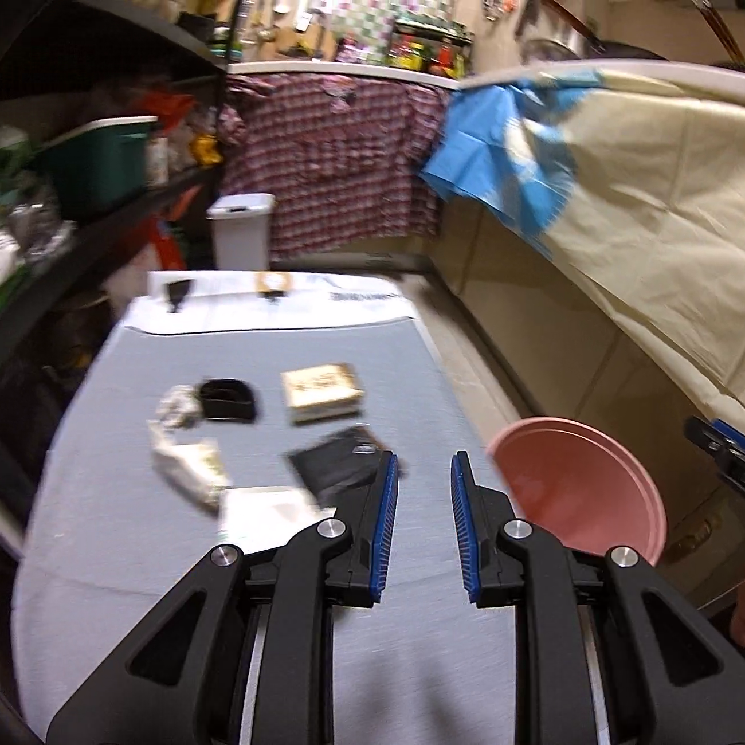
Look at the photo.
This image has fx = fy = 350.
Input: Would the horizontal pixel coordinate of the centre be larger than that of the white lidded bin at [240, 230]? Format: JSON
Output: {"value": "yes"}
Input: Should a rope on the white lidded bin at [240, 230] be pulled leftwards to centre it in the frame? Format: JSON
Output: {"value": "no"}
